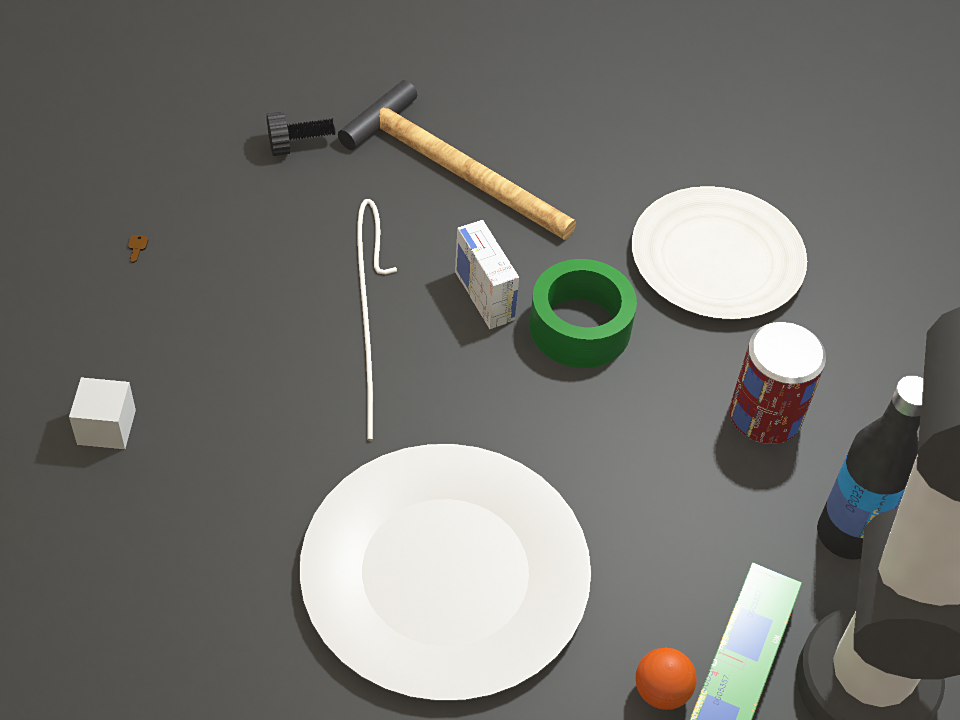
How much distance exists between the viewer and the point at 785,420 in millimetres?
1463

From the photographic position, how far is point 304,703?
1.309 metres

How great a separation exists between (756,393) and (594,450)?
168mm

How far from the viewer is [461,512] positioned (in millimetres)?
1429

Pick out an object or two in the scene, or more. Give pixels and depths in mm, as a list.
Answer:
- box [486, 274]: 1522 mm
- can [777, 382]: 1416 mm

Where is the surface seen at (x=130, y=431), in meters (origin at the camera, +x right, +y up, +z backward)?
(-0.342, -0.070, -1.471)

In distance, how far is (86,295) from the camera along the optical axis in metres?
1.571

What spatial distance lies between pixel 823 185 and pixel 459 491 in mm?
596

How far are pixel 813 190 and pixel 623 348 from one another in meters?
0.335

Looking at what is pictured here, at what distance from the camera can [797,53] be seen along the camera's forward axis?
1857 millimetres

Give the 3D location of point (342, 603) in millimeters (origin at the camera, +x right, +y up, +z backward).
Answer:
(-124, -220, -1358)

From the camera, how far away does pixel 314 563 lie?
1378mm

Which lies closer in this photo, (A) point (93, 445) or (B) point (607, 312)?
(A) point (93, 445)

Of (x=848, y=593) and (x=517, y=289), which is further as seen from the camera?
(x=517, y=289)

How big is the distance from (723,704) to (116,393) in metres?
0.634

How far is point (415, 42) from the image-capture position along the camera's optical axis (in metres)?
1.835

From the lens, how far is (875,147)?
1763mm

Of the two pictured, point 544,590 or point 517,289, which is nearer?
point 544,590
